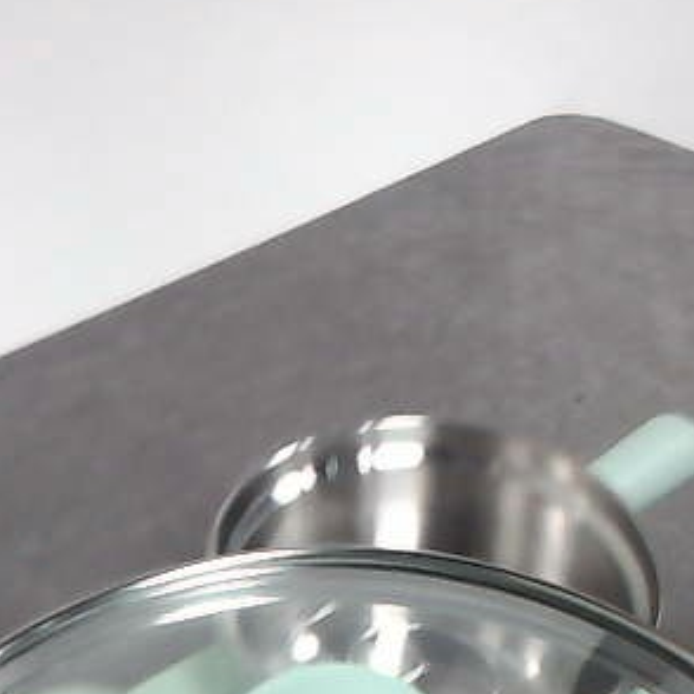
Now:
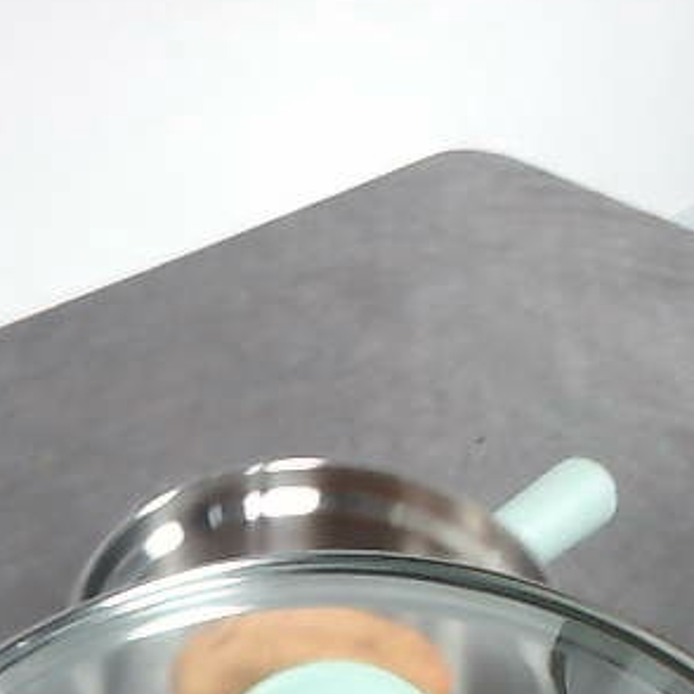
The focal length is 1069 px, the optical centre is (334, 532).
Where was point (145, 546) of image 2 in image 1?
[272, 493]
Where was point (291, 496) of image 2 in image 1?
[399, 452]
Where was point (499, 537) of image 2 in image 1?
[592, 487]
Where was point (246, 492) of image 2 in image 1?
[359, 447]
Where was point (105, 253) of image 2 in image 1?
[220, 228]
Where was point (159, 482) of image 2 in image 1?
[276, 440]
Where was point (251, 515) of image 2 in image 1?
[363, 468]
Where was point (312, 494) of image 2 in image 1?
[418, 450]
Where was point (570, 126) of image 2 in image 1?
[672, 85]
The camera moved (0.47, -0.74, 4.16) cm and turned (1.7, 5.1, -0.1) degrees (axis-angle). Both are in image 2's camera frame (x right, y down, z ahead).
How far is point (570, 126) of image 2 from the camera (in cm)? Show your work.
In image 1: (672, 85)
Lens distortion: small
With the camera's turn undone = (672, 85) rotated by (-1.7, -5.1, 0.1) degrees = (567, 132)
Parallax in y = 132 - 126 = 6 px, too small to triangulate
Estimated depth ≈ 113.7 cm
